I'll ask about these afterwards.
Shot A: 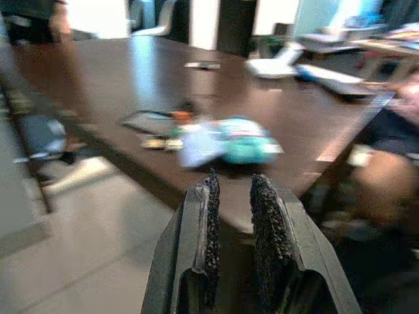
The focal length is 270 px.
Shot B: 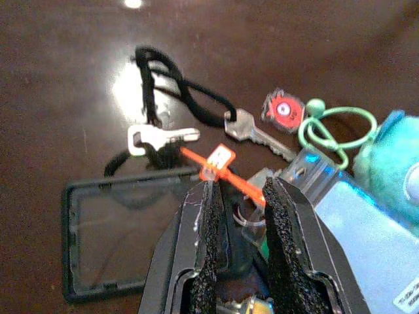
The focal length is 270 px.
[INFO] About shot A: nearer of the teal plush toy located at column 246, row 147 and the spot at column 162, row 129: the teal plush toy located at column 246, row 147
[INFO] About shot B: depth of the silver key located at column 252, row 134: 18.9cm
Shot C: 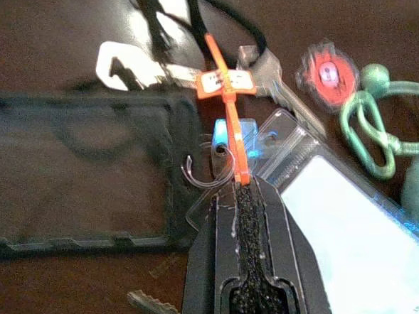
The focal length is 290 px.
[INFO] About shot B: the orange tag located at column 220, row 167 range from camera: 16.0cm
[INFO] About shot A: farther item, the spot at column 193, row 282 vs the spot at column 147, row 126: the spot at column 147, row 126
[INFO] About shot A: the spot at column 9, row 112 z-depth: 88.5cm
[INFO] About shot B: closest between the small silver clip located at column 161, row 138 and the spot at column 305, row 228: the spot at column 305, row 228
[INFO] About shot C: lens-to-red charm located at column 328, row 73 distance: 14.8cm
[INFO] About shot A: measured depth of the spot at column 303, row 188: 30.6cm
